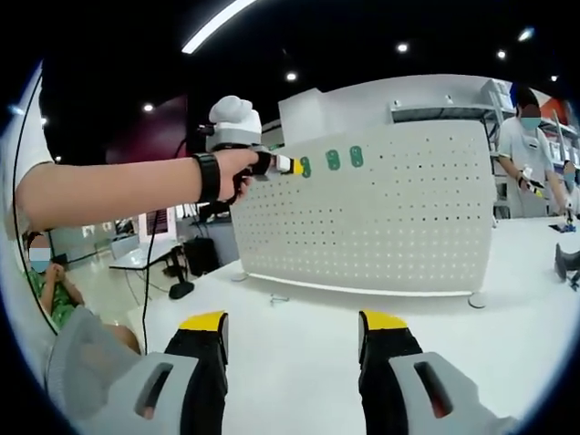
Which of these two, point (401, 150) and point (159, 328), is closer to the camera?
point (401, 150)

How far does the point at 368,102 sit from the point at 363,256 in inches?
109.67

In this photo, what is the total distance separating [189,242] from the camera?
266.2 cm

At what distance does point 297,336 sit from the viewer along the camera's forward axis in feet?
1.02

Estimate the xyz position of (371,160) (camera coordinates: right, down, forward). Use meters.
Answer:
(0.164, -0.115, 0.353)

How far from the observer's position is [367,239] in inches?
15.36

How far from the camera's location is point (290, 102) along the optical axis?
2732 millimetres

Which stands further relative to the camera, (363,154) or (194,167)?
(363,154)

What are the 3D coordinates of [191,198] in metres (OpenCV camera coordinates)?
(-0.108, -0.022, 0.191)

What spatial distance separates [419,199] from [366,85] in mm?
2901

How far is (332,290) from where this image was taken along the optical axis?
1.508 ft

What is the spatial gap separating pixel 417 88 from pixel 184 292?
10.768ft

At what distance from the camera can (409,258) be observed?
0.34 metres

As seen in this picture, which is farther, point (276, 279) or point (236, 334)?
point (276, 279)

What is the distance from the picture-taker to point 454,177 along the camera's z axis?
26.2 cm

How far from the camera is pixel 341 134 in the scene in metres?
0.37

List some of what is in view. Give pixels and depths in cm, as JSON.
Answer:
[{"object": "white worktop", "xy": [298, 316], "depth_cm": 37.4}]

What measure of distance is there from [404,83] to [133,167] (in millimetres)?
3182
